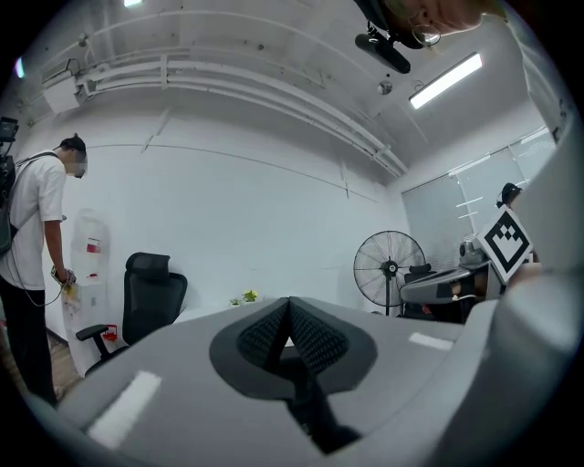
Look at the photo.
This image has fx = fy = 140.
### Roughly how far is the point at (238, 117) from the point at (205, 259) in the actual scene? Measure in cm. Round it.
roughly 176 cm

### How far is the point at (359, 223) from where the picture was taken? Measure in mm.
roughly 1888 mm

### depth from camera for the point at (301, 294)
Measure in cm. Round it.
roughly 124 cm

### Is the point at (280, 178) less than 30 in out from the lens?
no

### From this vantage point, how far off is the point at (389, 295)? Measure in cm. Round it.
roughly 121 cm

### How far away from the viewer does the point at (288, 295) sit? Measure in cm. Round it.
roughly 118 cm

